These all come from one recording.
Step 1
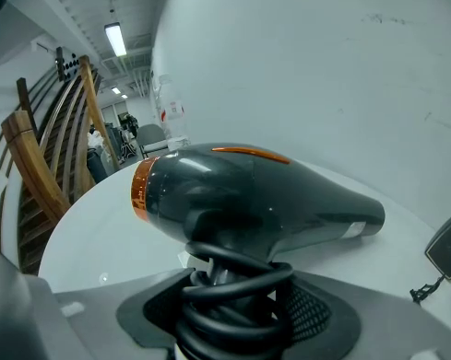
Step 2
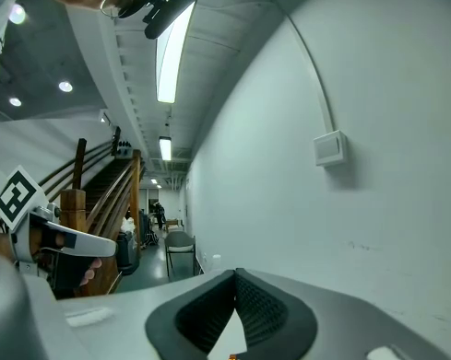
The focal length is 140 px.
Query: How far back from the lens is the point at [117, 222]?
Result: About 74.5 in.
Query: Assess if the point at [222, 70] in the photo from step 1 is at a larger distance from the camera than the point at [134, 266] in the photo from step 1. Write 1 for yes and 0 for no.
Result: 1
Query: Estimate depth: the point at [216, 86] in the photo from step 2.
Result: About 62.5 in.
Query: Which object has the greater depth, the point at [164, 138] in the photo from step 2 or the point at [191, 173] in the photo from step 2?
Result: The point at [191, 173] in the photo from step 2.
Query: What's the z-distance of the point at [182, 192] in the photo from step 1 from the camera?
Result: About 3.1 in.
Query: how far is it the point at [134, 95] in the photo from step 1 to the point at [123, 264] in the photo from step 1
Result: About 210.5 in.
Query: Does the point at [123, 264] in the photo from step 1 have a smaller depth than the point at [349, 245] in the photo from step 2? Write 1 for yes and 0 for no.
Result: 1
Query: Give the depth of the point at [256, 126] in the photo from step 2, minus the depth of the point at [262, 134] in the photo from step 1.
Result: 12.0 in.
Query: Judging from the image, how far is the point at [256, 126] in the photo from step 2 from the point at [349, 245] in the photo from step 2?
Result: About 27.9 in.
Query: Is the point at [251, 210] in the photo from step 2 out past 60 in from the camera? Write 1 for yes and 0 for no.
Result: 0
